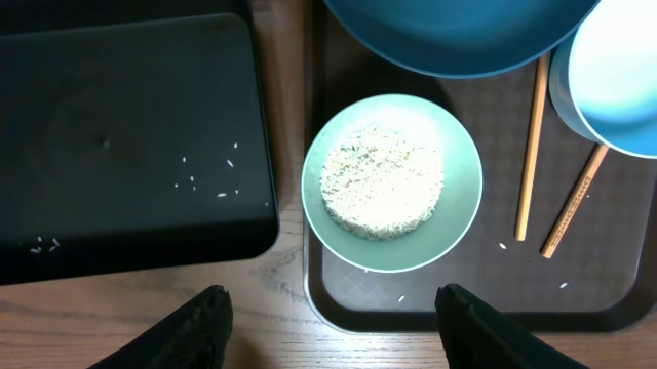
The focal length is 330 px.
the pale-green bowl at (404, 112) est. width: 0.119 metres
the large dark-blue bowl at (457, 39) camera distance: 0.245 metres
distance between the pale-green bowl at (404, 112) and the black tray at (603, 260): 0.219 metres
